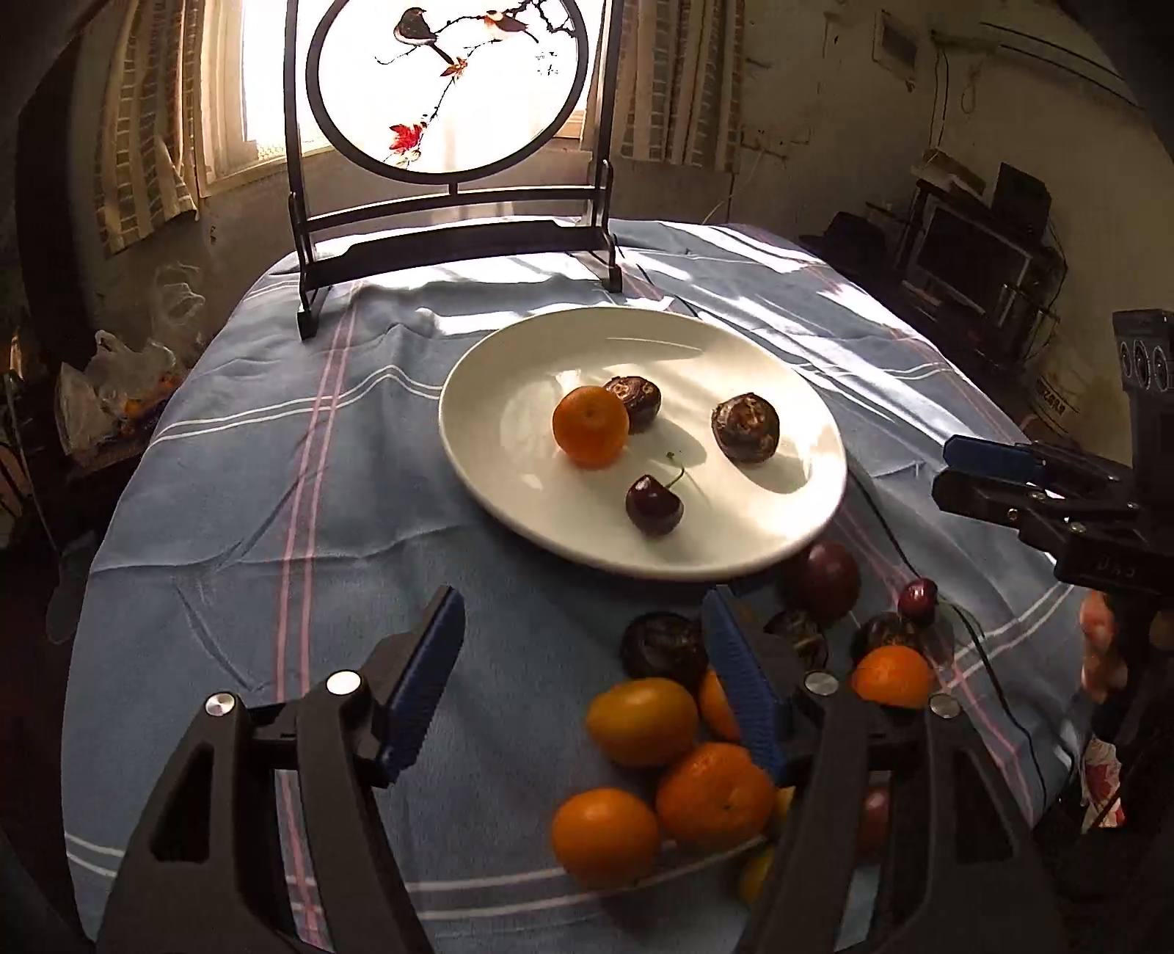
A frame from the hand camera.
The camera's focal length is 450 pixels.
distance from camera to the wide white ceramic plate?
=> It's about 24.9 cm away.
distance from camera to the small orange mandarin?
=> It's about 24.7 cm away.
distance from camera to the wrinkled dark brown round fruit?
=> It's about 27.2 cm away.
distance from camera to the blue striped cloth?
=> It's about 22.0 cm away.
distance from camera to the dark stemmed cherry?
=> It's about 22.1 cm away.
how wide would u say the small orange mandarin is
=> I'd put it at 4.5 cm.
